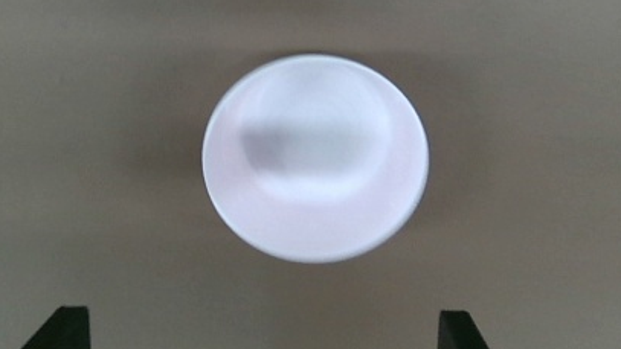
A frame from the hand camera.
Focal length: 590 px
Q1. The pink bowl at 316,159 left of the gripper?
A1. Nope.

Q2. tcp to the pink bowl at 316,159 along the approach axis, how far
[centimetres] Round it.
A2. 20 centimetres.

